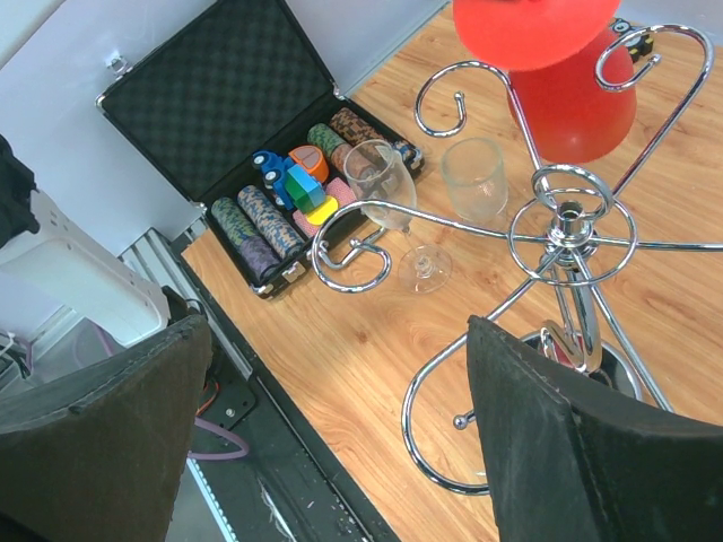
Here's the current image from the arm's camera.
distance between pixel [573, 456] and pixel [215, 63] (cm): 74
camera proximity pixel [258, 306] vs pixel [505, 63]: pixel [505, 63]
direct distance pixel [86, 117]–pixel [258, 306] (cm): 36
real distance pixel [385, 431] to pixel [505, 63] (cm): 42
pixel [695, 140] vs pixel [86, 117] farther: pixel [86, 117]
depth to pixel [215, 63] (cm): 69
